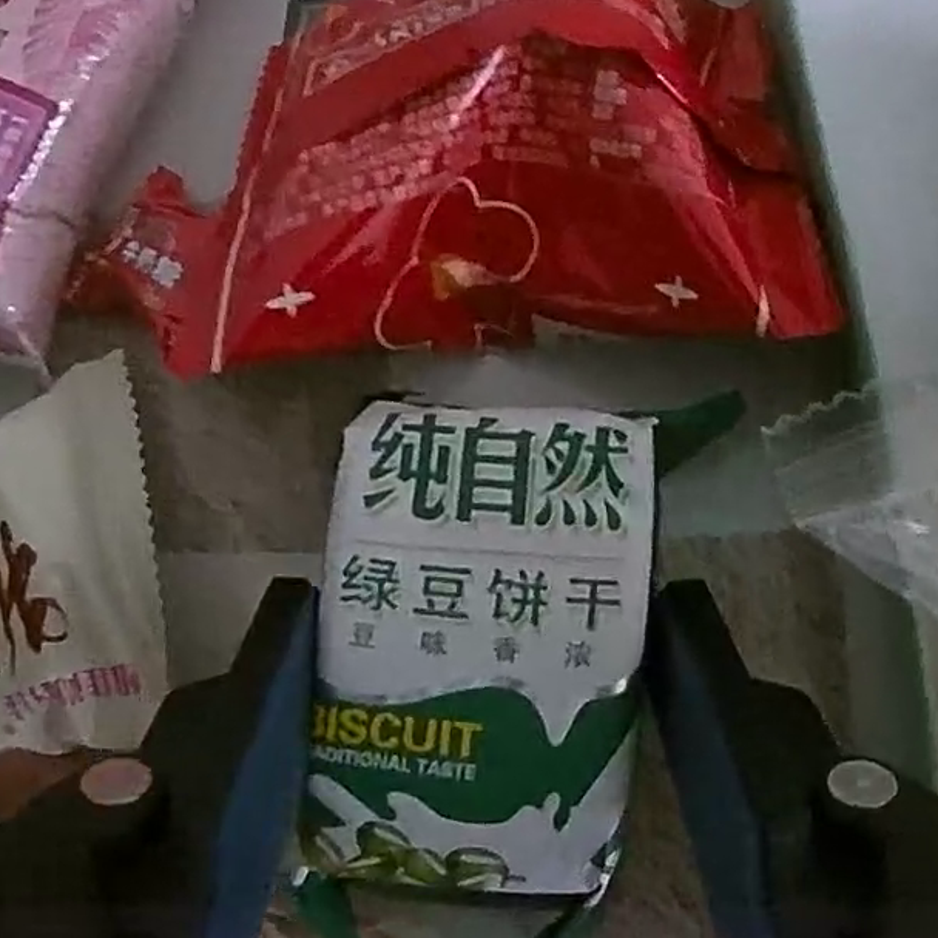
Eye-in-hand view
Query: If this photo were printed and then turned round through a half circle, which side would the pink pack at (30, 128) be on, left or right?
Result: right
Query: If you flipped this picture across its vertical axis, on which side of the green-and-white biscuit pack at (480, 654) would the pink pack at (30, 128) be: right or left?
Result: right
